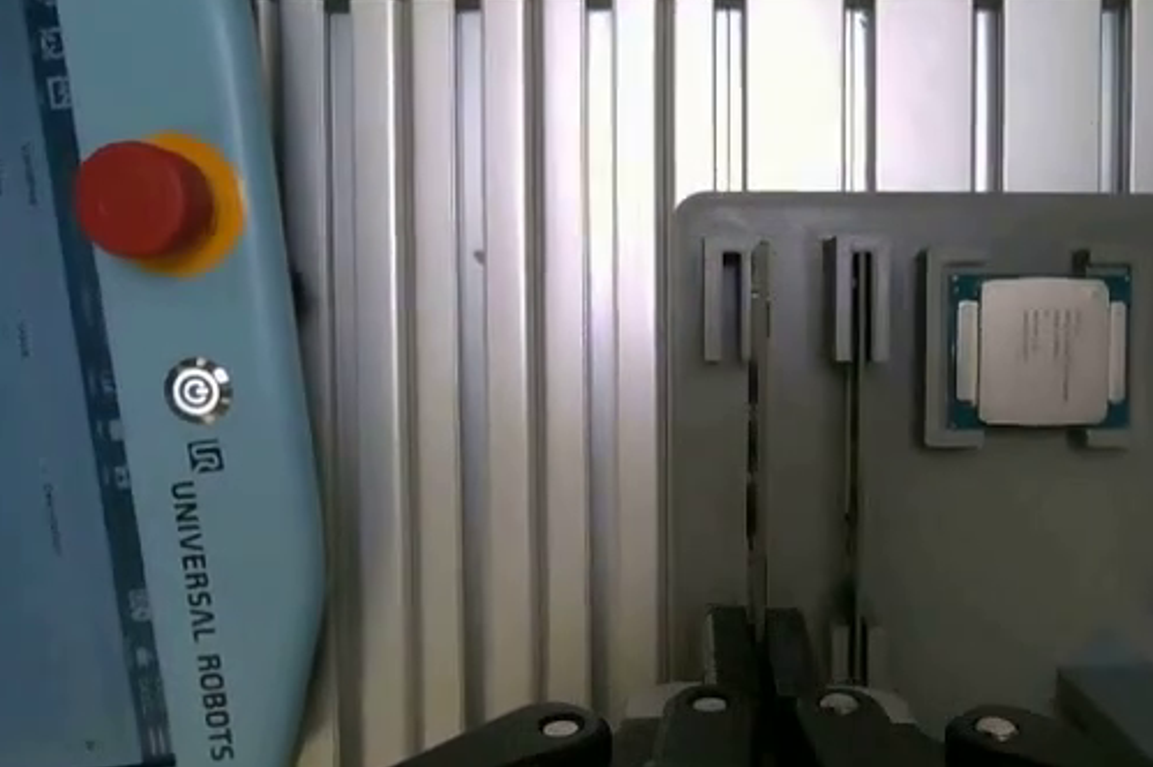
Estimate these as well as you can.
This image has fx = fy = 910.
how wide the square silver processor is in cm? Leave out the unit. -> 4.9
Guess how far the square silver processor is from the lens. [cm] Leave out the unit. -> 25.9
